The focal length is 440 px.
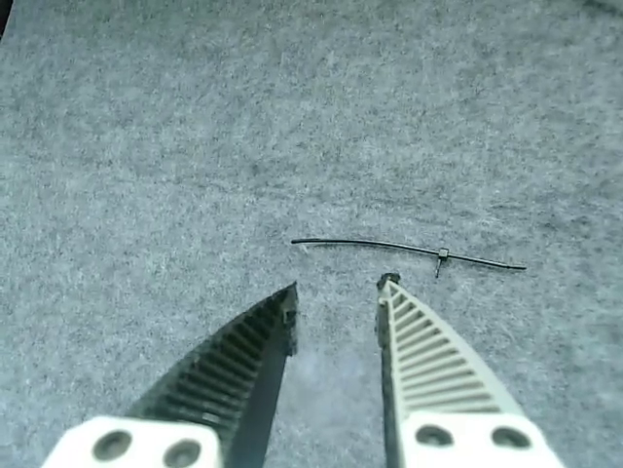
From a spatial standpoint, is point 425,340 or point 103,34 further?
point 103,34

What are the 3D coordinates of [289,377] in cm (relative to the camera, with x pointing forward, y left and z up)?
(21.9, 1.1, -7.2)

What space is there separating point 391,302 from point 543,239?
104mm

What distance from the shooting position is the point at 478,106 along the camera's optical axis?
0.212 m

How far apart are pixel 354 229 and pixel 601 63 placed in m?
0.133

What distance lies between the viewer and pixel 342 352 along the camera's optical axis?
212 millimetres

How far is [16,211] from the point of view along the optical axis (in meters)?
0.319

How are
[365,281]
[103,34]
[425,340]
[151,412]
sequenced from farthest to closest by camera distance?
[103,34], [365,281], [425,340], [151,412]

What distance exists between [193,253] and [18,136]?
194 mm

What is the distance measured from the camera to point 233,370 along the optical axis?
0.099 m

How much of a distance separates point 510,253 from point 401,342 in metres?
0.111

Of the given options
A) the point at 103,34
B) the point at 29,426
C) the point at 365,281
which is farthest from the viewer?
the point at 103,34

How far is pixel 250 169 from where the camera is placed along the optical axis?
0.252 metres

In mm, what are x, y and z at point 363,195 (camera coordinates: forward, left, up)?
(225, -27, 19)

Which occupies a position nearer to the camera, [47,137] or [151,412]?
[151,412]

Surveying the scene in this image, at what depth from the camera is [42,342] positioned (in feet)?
0.933

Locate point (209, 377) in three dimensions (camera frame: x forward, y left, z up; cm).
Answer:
(9.6, 2.2, -3.1)

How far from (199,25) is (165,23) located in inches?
1.13

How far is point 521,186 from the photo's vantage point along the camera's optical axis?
0.649ft

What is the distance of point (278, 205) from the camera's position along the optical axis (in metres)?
0.241

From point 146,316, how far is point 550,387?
0.210 m

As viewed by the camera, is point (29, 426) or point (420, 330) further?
point (29, 426)

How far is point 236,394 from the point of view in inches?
3.65
